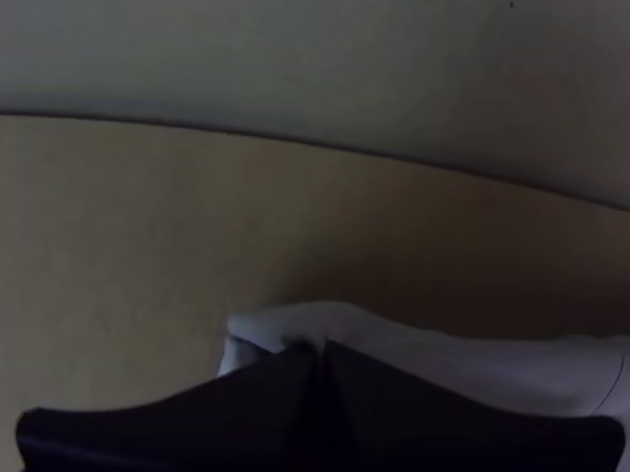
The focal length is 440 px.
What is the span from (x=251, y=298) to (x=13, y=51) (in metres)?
0.251

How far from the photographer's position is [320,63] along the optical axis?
0.273m

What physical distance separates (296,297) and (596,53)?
27.2 centimetres

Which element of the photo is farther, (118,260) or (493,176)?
(493,176)

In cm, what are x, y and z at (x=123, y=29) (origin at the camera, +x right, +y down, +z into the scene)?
(-12.5, -13.4, 24.1)

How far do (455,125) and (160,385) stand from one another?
10.75 inches

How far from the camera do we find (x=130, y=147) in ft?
0.943

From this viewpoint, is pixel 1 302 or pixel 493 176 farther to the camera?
pixel 493 176

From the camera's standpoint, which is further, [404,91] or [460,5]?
[404,91]

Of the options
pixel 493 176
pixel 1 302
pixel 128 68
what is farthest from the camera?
pixel 493 176

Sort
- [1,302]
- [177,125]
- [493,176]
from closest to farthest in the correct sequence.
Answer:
[1,302] < [177,125] < [493,176]

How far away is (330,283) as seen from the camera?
0.888 feet

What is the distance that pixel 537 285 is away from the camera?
1.009 ft

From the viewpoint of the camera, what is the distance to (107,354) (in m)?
0.217

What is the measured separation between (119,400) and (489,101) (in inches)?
12.36

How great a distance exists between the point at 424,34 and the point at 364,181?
11.5 centimetres

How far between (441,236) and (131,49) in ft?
0.833

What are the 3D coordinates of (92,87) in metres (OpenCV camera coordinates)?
(-0.164, -0.110, 0.280)

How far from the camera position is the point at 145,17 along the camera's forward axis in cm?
23.5

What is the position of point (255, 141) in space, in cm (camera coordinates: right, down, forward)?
(-4.3, -6.9, 31.2)

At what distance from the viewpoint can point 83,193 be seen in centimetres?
26.2

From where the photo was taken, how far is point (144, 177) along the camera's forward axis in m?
0.278

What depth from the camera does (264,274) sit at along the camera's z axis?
26.4cm
